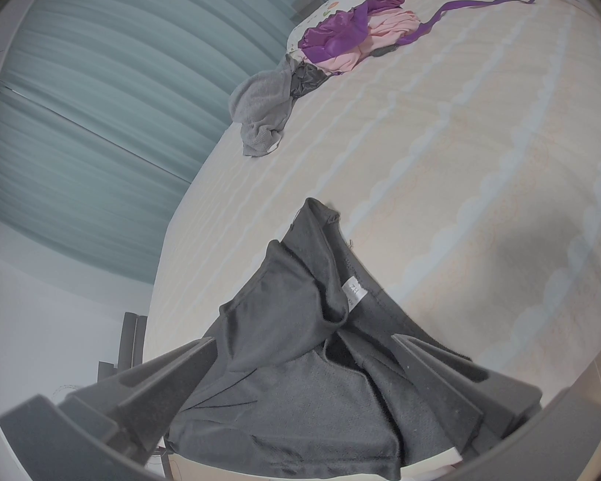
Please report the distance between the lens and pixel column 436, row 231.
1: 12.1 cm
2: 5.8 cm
1
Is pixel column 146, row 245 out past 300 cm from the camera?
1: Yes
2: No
2
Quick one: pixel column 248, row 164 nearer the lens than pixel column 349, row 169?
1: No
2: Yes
1
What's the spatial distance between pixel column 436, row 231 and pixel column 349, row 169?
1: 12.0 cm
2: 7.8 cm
1
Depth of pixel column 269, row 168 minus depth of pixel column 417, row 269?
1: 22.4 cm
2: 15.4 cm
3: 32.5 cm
1
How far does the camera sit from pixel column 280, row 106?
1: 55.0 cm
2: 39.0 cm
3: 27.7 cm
2
